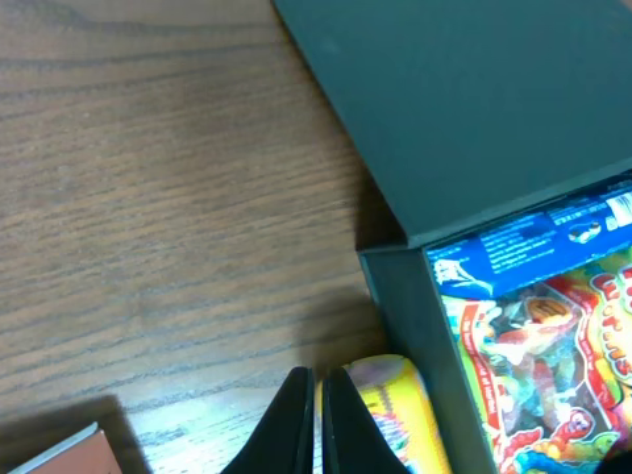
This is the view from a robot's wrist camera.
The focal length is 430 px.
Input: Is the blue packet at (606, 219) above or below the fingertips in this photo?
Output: above
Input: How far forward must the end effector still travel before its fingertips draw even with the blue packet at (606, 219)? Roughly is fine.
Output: 14 cm
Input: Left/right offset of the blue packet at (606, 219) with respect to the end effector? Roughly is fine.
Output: right: 15 cm
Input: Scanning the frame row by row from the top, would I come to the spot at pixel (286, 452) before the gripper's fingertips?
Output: no
